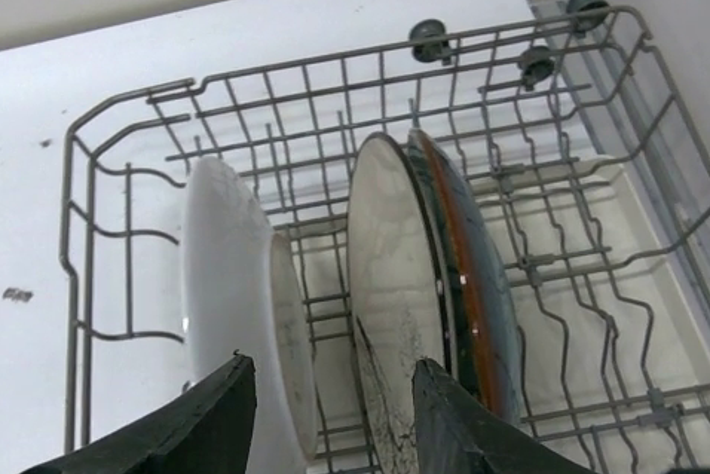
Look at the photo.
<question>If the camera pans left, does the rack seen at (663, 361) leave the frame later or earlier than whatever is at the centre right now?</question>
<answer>earlier</answer>
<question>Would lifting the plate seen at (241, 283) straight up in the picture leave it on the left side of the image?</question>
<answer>yes</answer>
